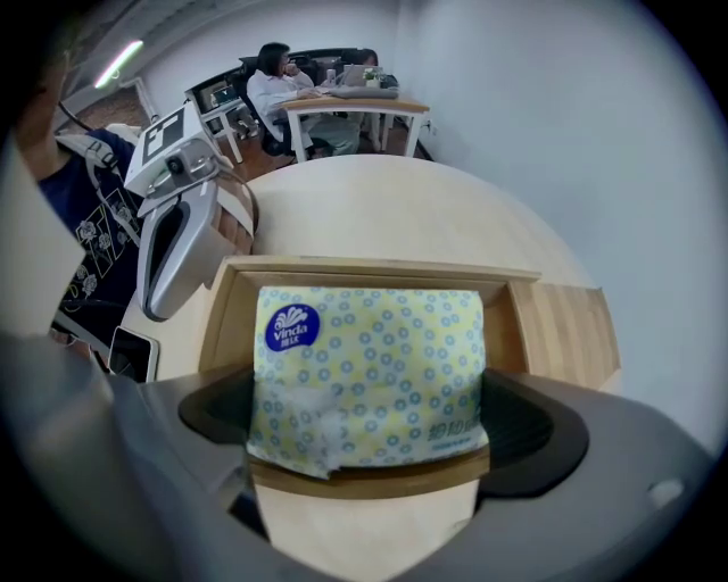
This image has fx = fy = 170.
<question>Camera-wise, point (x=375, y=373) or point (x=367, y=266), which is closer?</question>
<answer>point (x=375, y=373)</answer>
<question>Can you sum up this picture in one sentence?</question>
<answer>A gripper's-eye view of a round, light wood table in an office shows a patterned soft pack at an open wooden box, with another handheld device to the left and people sitting at a desk in the background.</answer>
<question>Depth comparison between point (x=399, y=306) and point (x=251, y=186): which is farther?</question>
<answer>point (x=251, y=186)</answer>
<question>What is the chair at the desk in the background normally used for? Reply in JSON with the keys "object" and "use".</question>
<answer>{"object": "chair", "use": "sitting on"}</answer>
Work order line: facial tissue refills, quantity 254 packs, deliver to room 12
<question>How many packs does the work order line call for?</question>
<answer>It calls for 254 packs.</answer>
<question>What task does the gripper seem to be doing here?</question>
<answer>It seems to be putting a pack of tissues into a wooden box or taking it out.</answer>
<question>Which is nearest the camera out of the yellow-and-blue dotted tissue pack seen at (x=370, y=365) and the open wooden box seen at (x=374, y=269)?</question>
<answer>the yellow-and-blue dotted tissue pack</answer>
